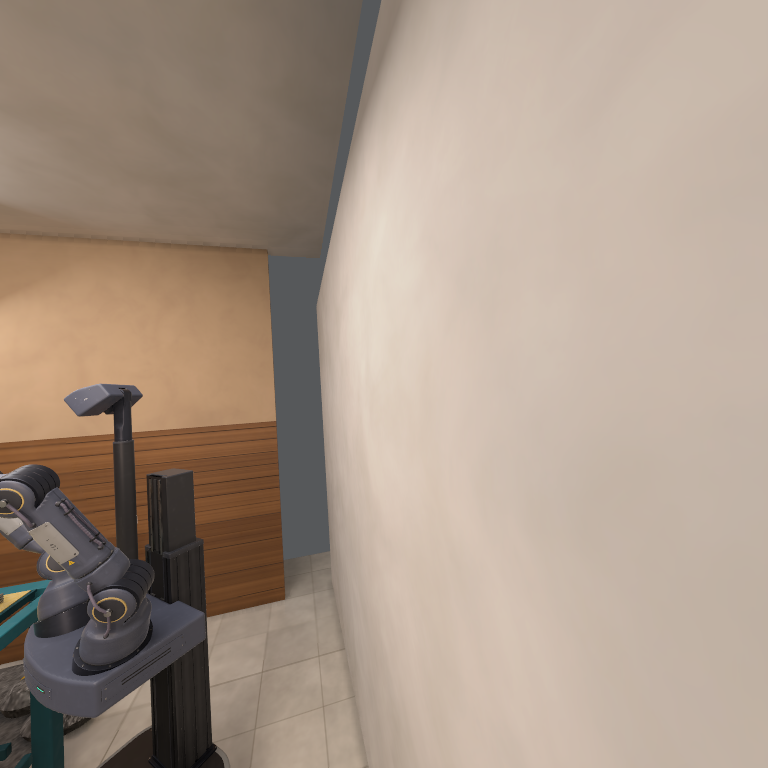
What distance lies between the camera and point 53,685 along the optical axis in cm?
74.6

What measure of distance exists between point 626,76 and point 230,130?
1651 mm

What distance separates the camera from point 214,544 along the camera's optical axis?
2.174m

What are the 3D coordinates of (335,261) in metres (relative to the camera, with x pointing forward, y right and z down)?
(1.378, -0.214, -0.540)

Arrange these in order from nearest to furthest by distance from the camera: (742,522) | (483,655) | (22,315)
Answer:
(742,522) < (483,655) < (22,315)

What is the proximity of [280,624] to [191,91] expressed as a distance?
2778 mm

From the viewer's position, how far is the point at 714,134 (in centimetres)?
14.9

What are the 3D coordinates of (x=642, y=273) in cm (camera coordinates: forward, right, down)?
(18.2, 15.1, -6.4)

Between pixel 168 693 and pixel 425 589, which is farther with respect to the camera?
pixel 168 693

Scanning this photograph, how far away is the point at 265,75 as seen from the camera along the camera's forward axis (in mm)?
1111

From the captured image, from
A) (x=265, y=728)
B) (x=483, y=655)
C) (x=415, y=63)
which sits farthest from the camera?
(x=265, y=728)

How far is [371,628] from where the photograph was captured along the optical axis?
1.021m

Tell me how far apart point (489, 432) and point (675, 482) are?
171 mm

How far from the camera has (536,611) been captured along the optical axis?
0.923ft

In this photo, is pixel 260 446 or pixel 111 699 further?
pixel 260 446

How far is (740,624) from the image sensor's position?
0.149 metres

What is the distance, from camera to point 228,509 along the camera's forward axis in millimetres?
2209

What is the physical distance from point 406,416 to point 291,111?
4.584 ft

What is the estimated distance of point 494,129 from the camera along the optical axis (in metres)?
0.303

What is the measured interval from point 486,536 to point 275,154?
1.789 m

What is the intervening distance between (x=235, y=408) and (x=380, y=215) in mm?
1975

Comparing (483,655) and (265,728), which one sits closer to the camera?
(483,655)

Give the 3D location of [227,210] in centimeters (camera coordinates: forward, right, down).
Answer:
(186.7, -93.5, -103.7)
